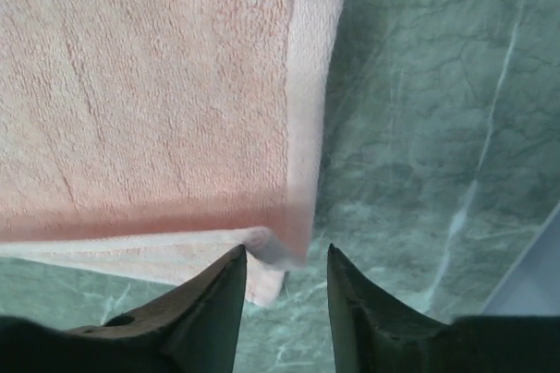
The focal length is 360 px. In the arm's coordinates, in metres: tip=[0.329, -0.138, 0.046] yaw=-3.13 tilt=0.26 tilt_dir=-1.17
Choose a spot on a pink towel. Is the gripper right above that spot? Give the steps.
Pink towel: at (160, 112)
Spot straight below the gripper: (294, 212)
Offset right in the picture ≈ -0.054 m
Offset up in the picture ≈ 0.048 m
Picture right, in the arm's axes = (cos(yaw), sin(yaw)) = (cos(-3.13), sin(-3.13)) = (-1.000, -0.012)
Picture up, in the arm's axes = (-sin(yaw), cos(yaw)) = (0.012, -1.000)
Move = offset right × picture right + offset up × picture up = -0.054 × (-1.000, -0.012) + 0.048 × (0.012, -1.000) = (0.055, -0.047) m
New position = tip + move = (0.329, -0.138) + (0.055, -0.047) = (0.384, -0.185) m
Distance to move = √(0.055² + (-0.047)²) = 0.072 m
Lined up (within 0.02 m)? 0.072 ≥ 0.02, so no
